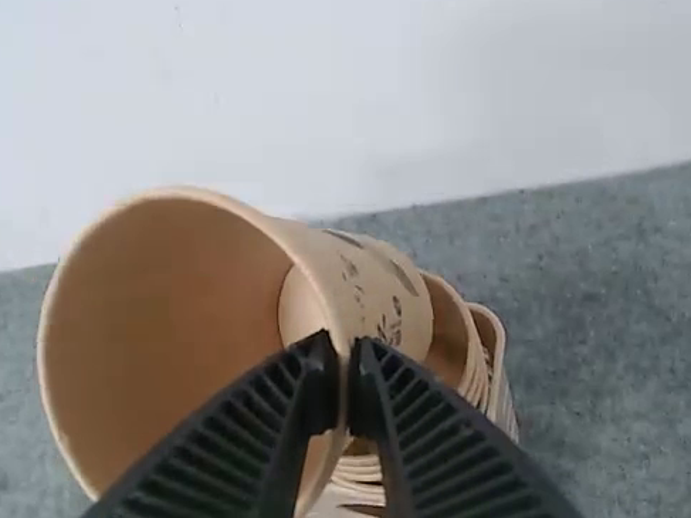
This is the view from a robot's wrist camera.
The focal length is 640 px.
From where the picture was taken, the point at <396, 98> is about forty-three centimetres away.
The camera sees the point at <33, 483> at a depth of forty-seven centimetres.
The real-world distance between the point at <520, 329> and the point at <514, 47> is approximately eighteen centimetres.
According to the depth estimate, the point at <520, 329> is forty centimetres from the camera.
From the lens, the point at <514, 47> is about thirty-nine centimetres away.
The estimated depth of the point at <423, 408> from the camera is eleven centimetres.
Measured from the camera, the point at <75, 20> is thirty-nine centimetres away.
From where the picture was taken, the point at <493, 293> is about forty-three centimetres away.
